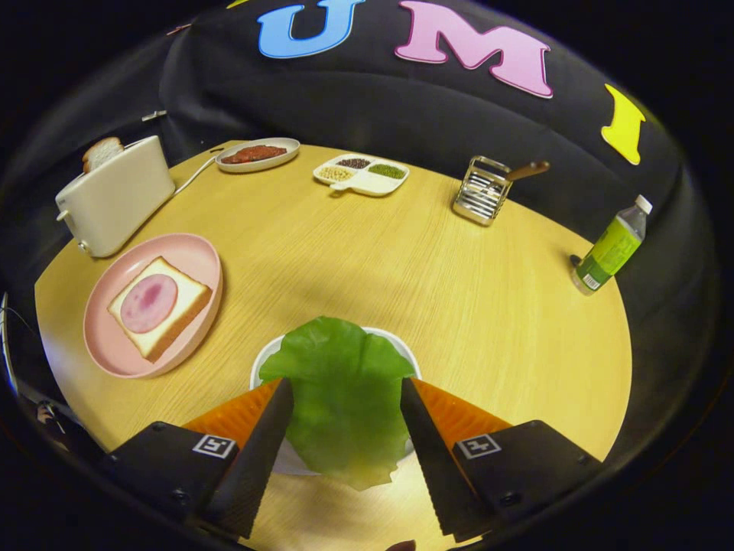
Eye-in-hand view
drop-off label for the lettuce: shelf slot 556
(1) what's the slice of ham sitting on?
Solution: The ham is on a slice of bread.
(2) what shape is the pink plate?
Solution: The pink plate is round.
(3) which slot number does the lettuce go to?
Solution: Slot 556
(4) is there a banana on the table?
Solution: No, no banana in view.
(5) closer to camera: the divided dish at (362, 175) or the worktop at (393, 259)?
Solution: the worktop
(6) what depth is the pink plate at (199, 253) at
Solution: 0.251m
